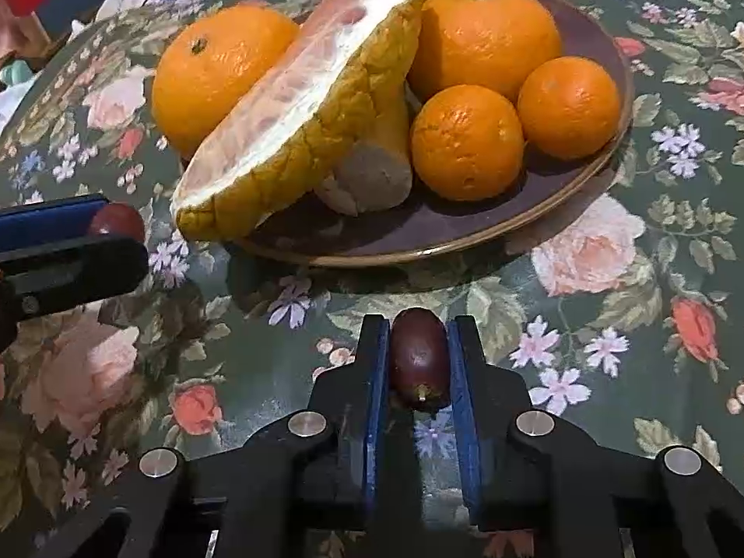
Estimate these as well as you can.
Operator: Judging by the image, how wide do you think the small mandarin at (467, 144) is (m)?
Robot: 0.035
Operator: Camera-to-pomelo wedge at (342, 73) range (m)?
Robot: 0.119
